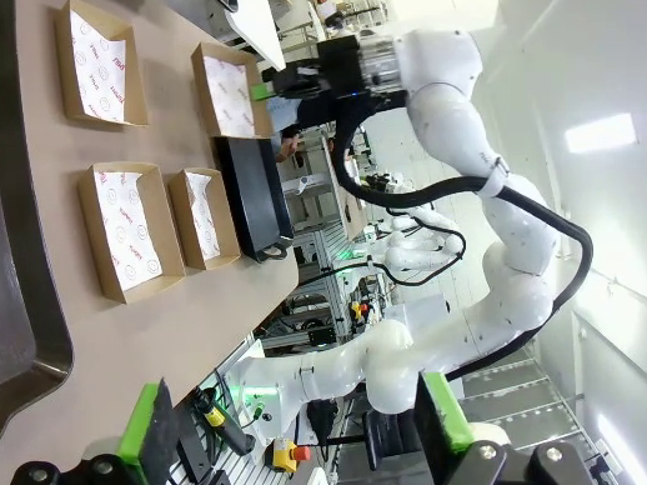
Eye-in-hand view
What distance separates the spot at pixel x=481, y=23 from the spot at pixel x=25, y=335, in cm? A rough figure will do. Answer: around 494 cm
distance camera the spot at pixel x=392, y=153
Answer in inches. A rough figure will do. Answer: around 170 in
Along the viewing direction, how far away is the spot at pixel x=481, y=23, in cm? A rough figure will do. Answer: around 419 cm
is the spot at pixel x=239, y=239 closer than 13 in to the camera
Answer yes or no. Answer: no
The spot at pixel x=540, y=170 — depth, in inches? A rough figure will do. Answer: around 152 in
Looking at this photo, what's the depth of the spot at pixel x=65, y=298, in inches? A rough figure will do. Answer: around 14 in
